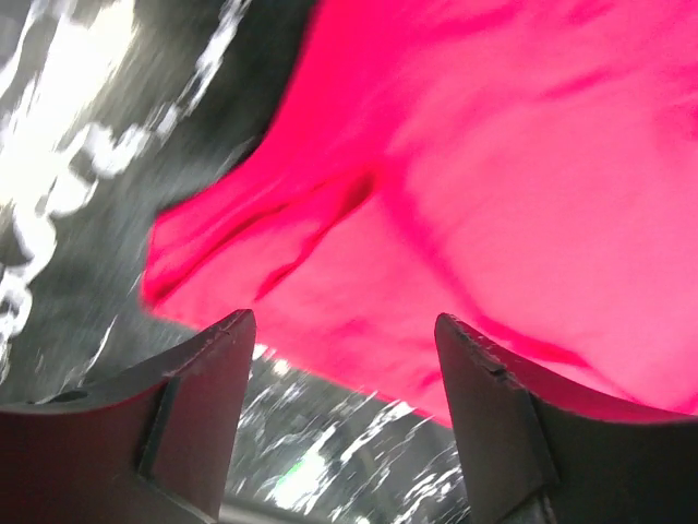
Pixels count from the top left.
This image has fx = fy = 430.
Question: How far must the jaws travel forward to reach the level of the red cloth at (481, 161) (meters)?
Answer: 0.13

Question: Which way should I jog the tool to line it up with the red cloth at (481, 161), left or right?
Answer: right

